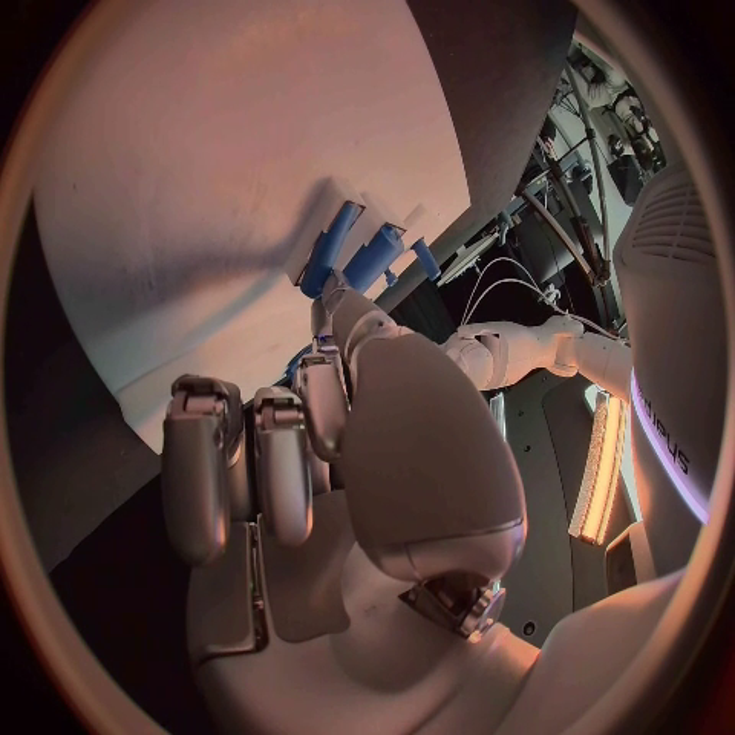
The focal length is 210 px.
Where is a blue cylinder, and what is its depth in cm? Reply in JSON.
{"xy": [374, 259], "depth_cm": 12.9}
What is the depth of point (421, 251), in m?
0.227
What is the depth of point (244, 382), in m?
0.230
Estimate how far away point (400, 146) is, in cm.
8.9
